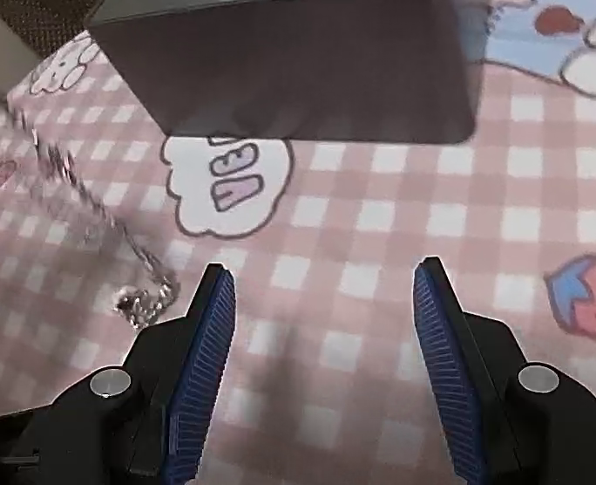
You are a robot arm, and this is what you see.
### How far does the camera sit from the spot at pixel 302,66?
About 17.4 centimeters.

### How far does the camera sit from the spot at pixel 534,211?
About 16.2 centimeters.

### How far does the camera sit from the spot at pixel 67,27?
About 89.4 centimeters.

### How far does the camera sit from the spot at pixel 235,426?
About 16.2 centimeters.

